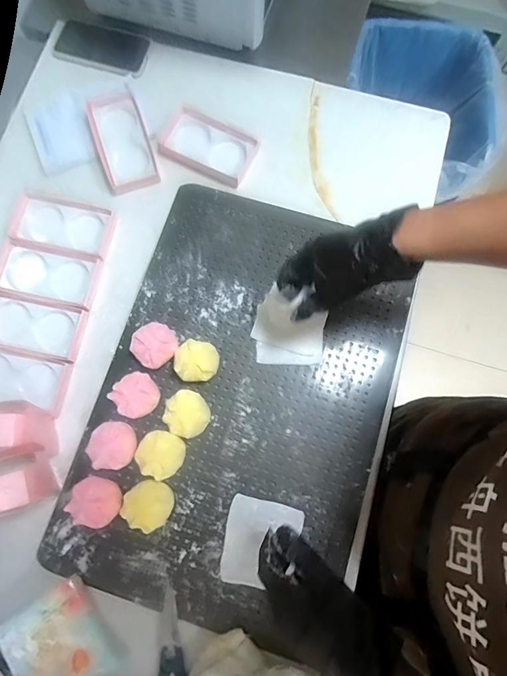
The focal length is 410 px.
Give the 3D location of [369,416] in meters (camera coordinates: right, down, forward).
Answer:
(0.166, 0.113, 0.581)

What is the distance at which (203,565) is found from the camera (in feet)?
1.767

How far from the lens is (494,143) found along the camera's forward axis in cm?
102.0

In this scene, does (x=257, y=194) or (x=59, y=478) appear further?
(x=257, y=194)

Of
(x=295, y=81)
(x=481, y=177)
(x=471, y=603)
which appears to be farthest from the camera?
(x=481, y=177)

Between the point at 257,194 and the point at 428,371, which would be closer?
the point at 257,194

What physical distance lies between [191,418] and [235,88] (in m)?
0.530

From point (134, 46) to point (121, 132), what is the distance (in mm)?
180

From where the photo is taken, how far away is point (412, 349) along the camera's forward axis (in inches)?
56.68

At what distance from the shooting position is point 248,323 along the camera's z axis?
0.609 m

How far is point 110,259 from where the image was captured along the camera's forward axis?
0.616 m

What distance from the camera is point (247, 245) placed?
63.7cm

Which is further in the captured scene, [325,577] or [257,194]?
[257,194]

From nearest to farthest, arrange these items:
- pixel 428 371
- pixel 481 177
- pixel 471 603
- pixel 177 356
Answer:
pixel 471 603, pixel 177 356, pixel 481 177, pixel 428 371

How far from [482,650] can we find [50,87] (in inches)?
34.66

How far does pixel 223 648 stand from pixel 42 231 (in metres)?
0.630

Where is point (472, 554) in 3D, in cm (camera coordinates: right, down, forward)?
(15.2, 15.0, 28.2)

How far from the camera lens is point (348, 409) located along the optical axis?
1.912ft

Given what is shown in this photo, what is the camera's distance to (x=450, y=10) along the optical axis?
141.2 centimetres

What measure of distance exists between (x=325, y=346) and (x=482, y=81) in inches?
36.74

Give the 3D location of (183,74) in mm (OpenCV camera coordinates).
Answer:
(-112, -423, 654)

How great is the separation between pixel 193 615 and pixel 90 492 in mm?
208

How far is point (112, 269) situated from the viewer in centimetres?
61.5
